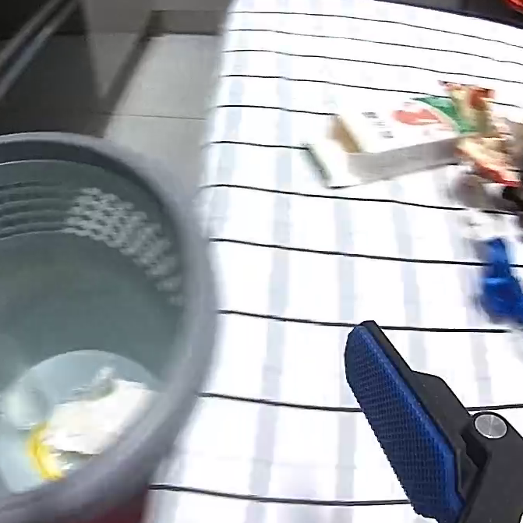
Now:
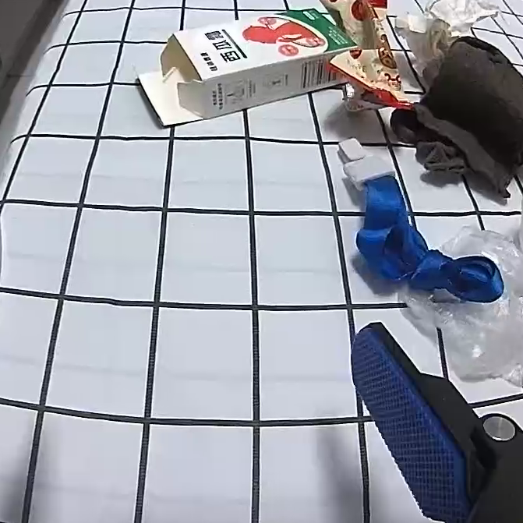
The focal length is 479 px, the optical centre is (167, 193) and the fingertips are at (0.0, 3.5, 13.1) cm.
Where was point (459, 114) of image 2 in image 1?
out of view
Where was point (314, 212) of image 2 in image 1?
[447, 261]
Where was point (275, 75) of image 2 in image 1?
[417, 152]
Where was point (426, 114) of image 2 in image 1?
out of view
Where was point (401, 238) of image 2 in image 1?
[512, 284]
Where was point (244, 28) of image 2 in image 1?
[391, 111]
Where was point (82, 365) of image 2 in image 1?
[292, 369]
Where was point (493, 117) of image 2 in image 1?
out of view
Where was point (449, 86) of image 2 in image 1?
out of view
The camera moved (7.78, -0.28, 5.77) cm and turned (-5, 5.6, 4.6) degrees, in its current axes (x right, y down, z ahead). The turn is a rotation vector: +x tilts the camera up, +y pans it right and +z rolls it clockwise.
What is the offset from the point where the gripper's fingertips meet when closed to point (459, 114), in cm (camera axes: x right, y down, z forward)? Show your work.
Match in image 1: out of view, so can't triangulate
Estimated depth ≈ 22.4 cm
Right of the camera ≈ 15.9 cm
Down from the camera ≈ -4.3 cm
From the fingertips = (right, down, depth) - fingertips = (15.9, -4.3, 22.4) - (0.0, 3.5, 13.1) = (15.9, -7.8, 9.3) cm
Between the fingers? no
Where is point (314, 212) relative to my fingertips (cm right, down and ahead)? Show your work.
Match in image 1: (447, 261)
Lens distortion: too large to triangulate
Estimated depth ≈ 21.3 cm
Right of the camera ≈ 6.8 cm
Down from the camera ≈ 0.9 cm
From the fingertips = (right, down, depth) - fingertips = (6.8, 0.9, 21.3) - (0.0, 3.5, 13.1) = (6.8, -2.6, 8.2) cm
Between the fingers? no
